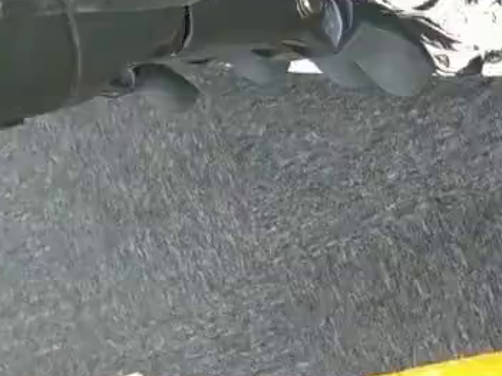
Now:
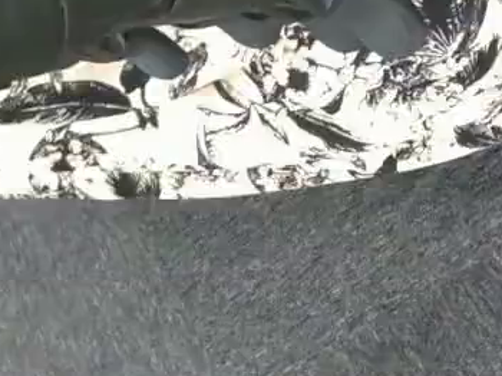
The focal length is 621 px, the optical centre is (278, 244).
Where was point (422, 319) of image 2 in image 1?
[474, 218]
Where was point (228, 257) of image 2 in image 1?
[286, 125]
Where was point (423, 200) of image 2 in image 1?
[500, 96]
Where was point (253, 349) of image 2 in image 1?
[299, 219]
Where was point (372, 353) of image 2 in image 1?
[417, 243]
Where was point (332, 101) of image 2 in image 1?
[427, 1]
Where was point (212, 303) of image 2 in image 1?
[265, 168]
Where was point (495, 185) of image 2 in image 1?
out of view
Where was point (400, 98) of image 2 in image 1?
out of view
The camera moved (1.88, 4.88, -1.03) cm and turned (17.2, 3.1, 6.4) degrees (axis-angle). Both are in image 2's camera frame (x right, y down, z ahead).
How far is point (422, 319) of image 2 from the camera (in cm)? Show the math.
Match in image 1: (474, 218)
Lens distortion: small
Corrected for the turn = (474, 218) rotated by (-17.2, -3.1, -6.4) degrees = (449, 386)
Disparity in y = 386 - 319 = 67 px
Pixels from centre = 386 - 244 = 142 px
Depth = (focal length × move down - pixels from centre × move ahead) / disparity = (621 × 4.88 - 142 × (-1.03)) / 67 = (3030.48 - (-146.26)) / 67 = 3176.74 / 67 = 47.4 cm
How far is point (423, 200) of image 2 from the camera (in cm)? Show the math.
Match in image 1: (500, 96)
Lens distortion: small
Corrected for the turn = (500, 96) rotated by (-17.2, -3.1, -6.4) degrees = (450, 265)
Disparity in y = 265 - 200 = 65 px
Pixels from centre = 265 - 244 = 21 px
Depth = (focal length × move down - pixels from centre × move ahead) / disparity = (621 × 4.88 - 21 × (-1.03)) / 65 = (3030.48 - (-21.63)) / 65 = 3052.11 / 65 = 47.0 cm
